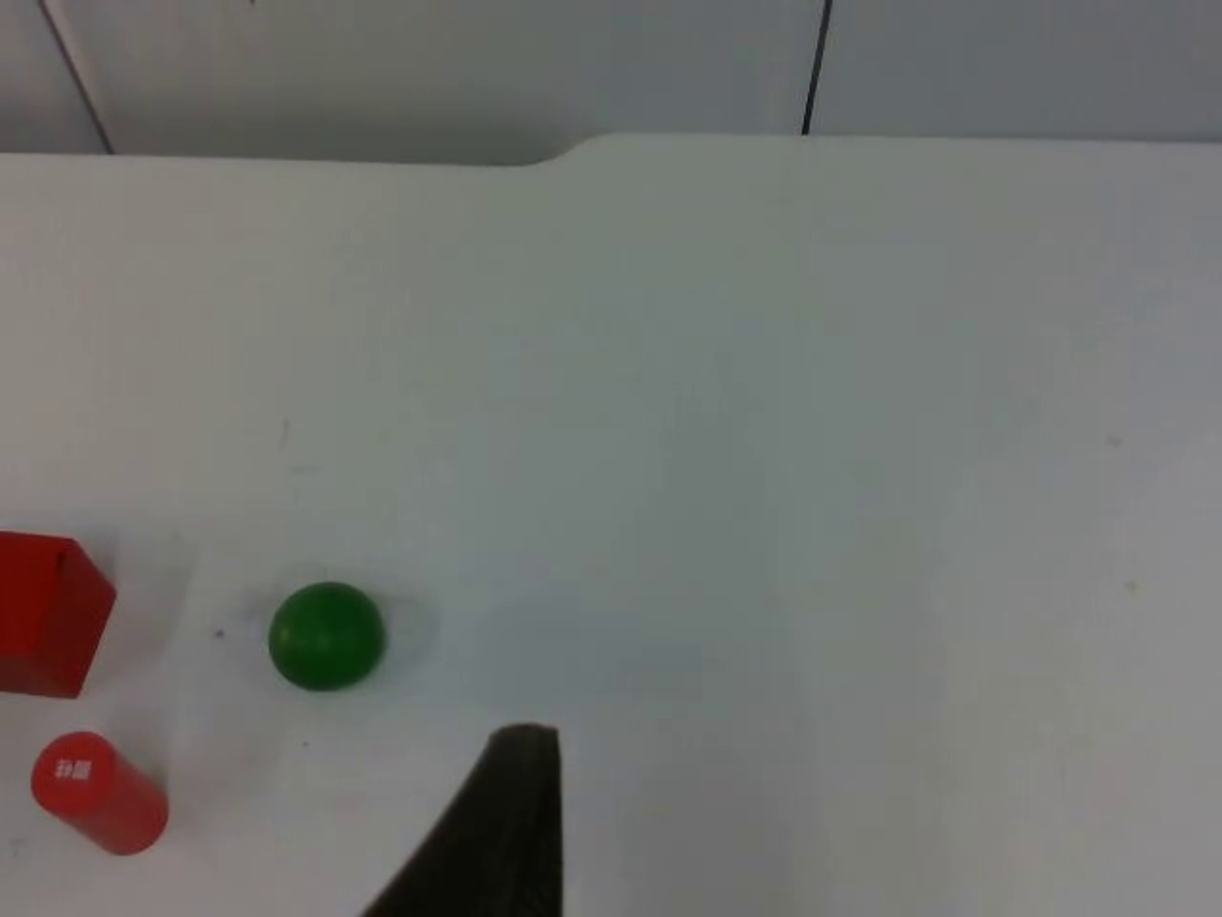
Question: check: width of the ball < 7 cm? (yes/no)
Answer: Yes

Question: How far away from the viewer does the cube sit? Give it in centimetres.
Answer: 44.5

